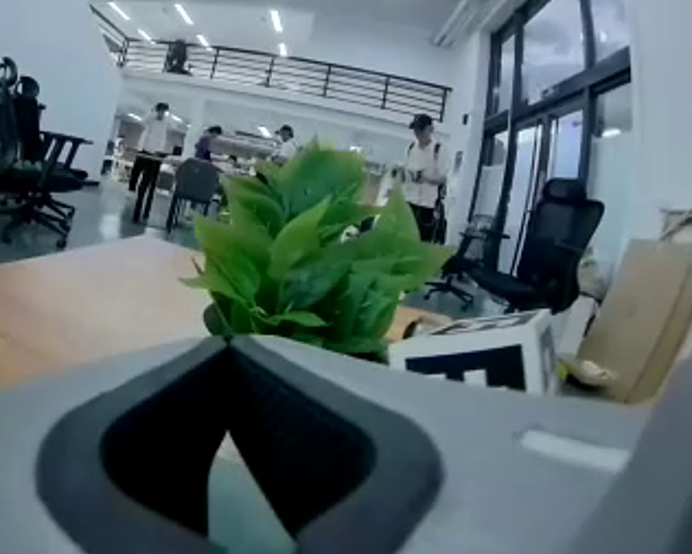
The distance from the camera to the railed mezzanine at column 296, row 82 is 5.63 m.
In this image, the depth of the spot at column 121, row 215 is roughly 3.06 m.
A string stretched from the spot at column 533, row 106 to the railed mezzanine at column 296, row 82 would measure 4.11 m.
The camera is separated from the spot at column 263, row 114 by 5.71 m.
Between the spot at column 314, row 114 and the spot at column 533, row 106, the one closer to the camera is the spot at column 533, row 106.
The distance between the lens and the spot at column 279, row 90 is 5.50 m.
